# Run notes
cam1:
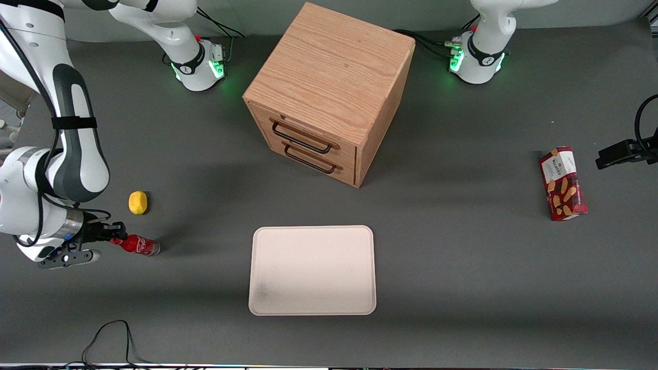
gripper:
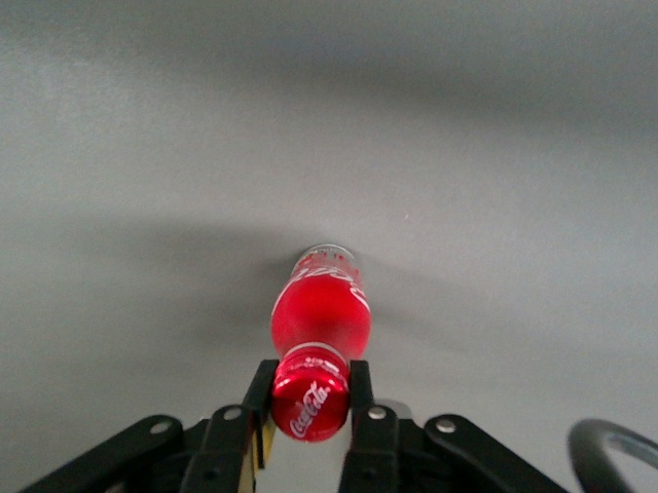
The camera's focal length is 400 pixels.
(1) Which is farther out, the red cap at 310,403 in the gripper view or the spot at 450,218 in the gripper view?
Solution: spot at 450,218 in the gripper view
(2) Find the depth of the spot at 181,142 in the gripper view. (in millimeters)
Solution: 285
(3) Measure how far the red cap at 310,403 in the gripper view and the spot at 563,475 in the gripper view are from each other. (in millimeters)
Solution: 321
